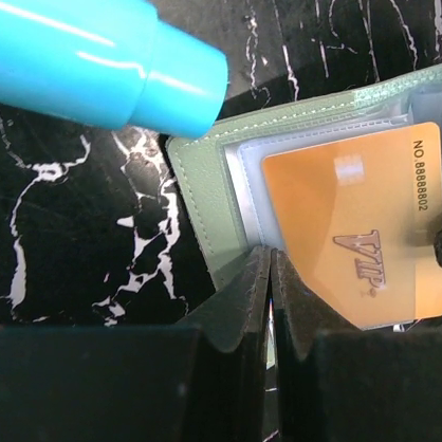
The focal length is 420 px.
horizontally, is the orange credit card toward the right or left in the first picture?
Right
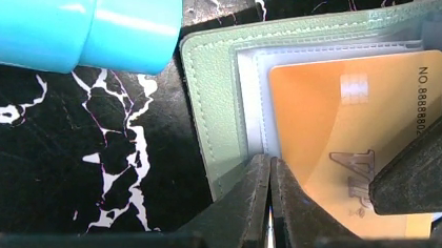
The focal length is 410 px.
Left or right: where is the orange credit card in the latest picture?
Right
